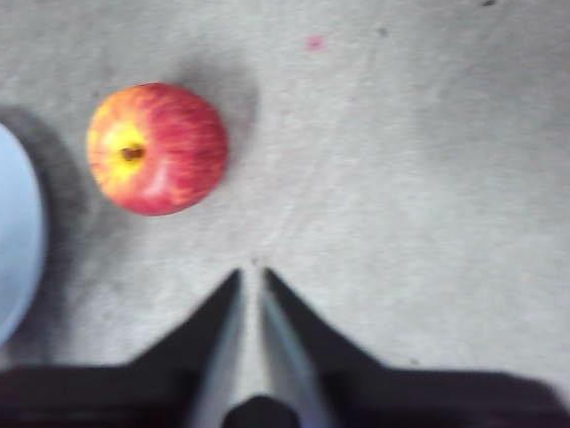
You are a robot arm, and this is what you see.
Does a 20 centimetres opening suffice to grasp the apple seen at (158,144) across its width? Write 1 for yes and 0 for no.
1
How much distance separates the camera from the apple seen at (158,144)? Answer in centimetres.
23.0 centimetres
